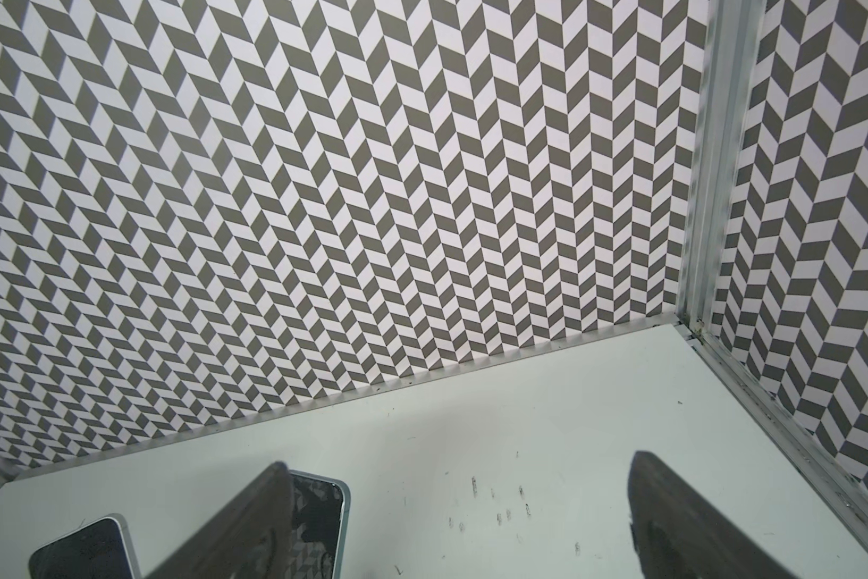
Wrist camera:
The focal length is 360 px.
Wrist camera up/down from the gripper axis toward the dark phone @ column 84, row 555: Down.
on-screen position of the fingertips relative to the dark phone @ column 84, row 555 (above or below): Above.
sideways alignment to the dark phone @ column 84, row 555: 29 centimeters left.
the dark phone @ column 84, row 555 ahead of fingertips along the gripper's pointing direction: 10 centimeters.
